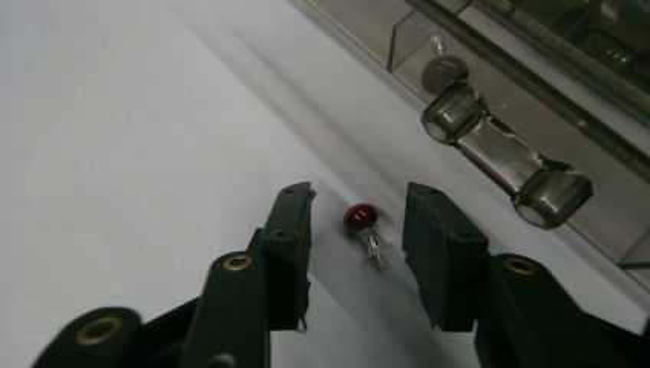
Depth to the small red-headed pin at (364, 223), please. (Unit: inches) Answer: Estimated at 4.1 inches.
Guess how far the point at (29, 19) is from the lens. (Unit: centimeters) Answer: The camera is 15.0 centimeters from the point at (29, 19).
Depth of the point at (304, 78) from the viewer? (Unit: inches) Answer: That's 5.2 inches.
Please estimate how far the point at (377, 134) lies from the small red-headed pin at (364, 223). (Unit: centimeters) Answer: 3.5 centimeters or so.
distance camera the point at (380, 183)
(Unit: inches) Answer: Maybe 4.6 inches.
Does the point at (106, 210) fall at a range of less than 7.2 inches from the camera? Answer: Yep.
